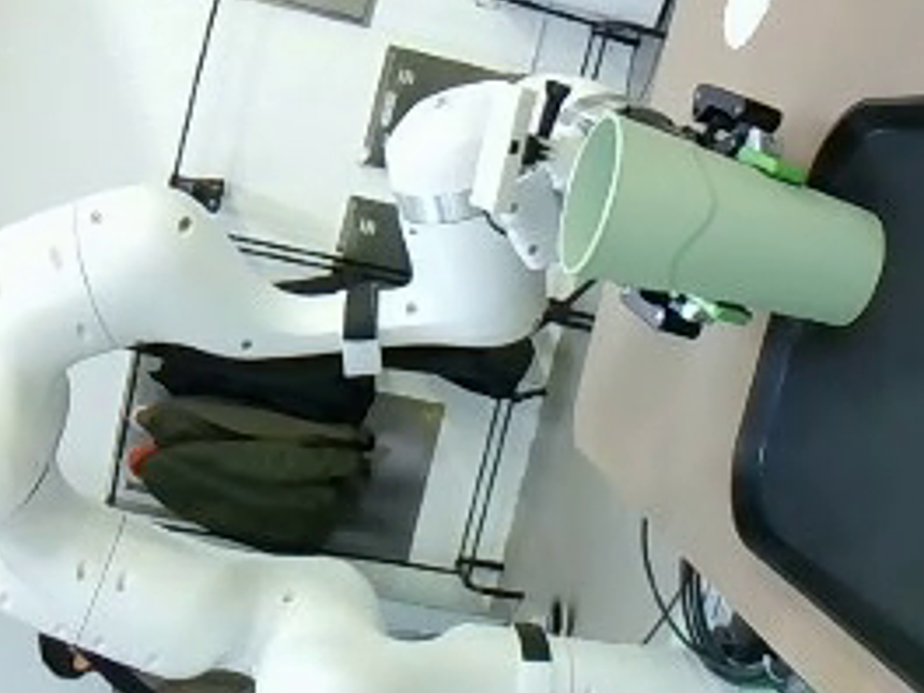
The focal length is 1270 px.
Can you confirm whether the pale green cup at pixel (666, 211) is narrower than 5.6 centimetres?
No
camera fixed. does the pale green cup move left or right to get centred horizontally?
left
